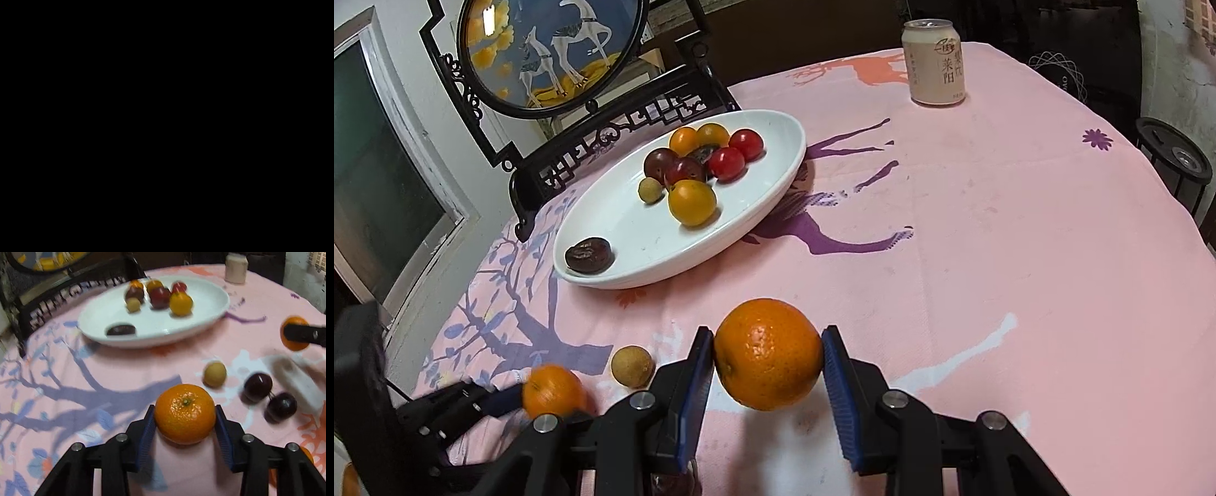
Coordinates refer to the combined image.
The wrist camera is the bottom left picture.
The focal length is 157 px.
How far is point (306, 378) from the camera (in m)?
0.160
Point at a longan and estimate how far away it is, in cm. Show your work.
Location: (215, 374)
Edge pixels: (214, 360), (214, 389)
Span in the image = 389 − 360 = 29 px
Physical span ≈ 2.8 cm
Depth = focal length × physical span ÷ span in the image = 157 × 2.8 ÷ 29 = 15.2 cm
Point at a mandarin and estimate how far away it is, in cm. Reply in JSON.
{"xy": [185, 420], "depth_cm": 9.4}
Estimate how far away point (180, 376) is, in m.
0.167
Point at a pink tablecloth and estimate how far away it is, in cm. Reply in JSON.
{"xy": [108, 370], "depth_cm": 17.3}
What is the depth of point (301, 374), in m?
0.165
